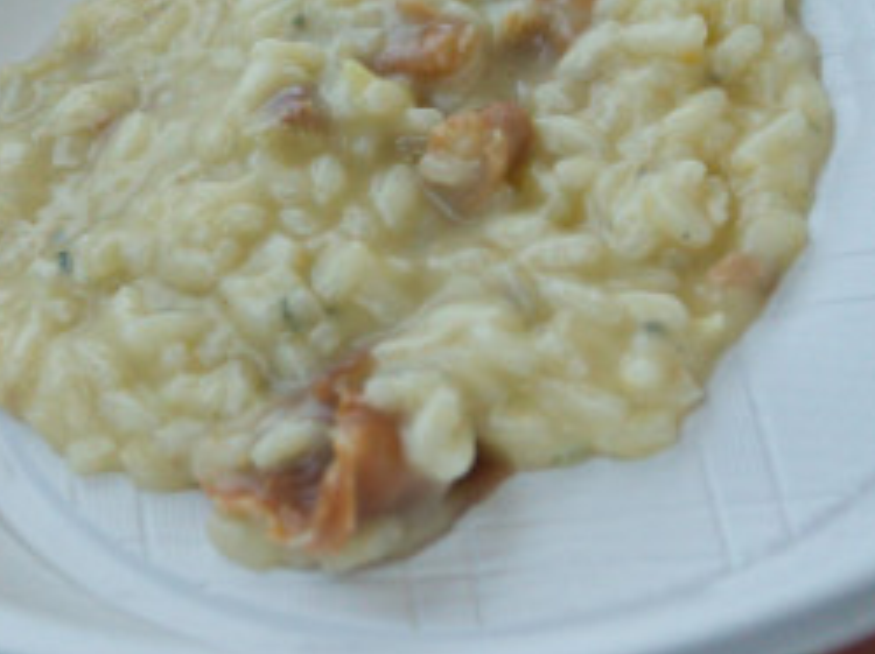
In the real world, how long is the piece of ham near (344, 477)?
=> 33 mm
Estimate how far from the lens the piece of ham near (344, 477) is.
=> 387 mm
